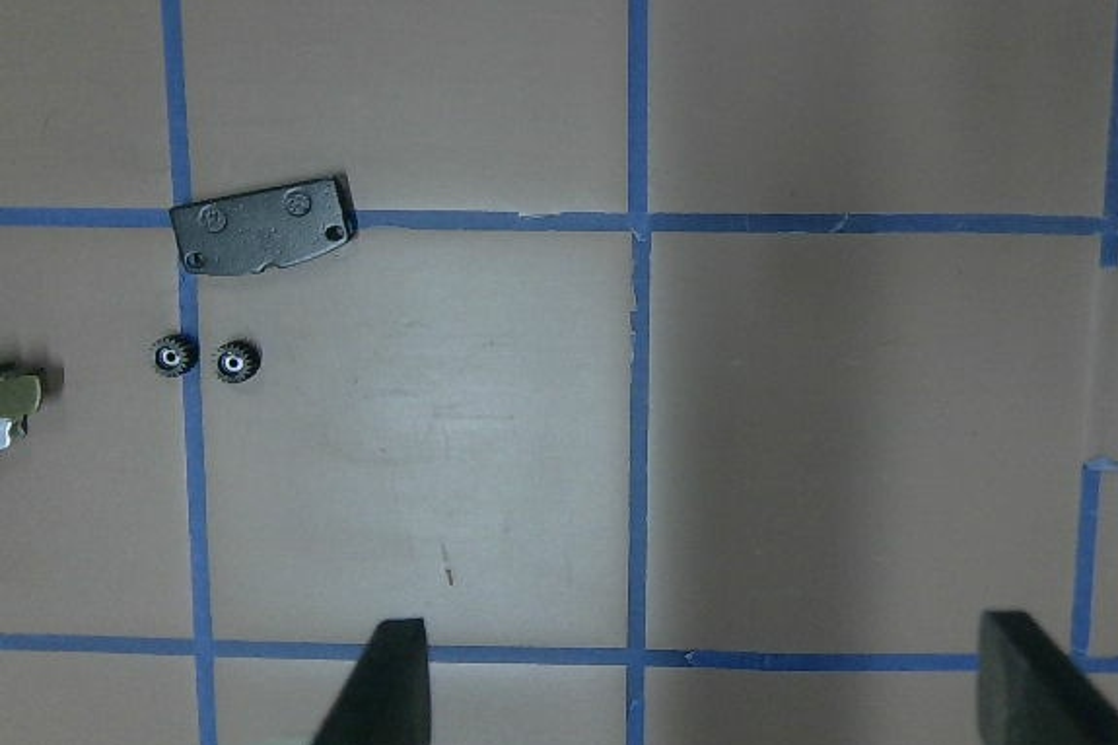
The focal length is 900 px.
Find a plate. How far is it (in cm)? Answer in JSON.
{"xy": [267, 228], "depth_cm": 46.4}
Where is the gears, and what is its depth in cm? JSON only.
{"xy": [174, 354], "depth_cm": 47.7}
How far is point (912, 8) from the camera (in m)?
0.452
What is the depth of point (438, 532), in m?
0.492
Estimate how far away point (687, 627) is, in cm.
49.5
